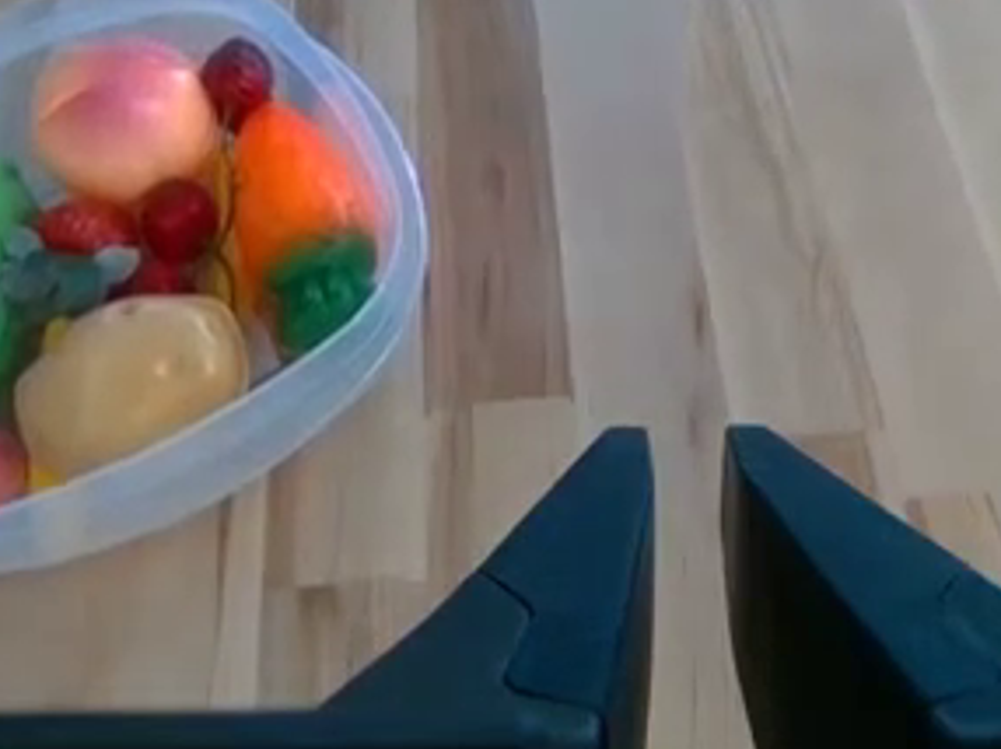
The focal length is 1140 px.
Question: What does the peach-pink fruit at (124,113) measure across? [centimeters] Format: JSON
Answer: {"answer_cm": 5.2}

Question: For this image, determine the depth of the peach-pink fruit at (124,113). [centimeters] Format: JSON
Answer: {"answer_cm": 33.2}

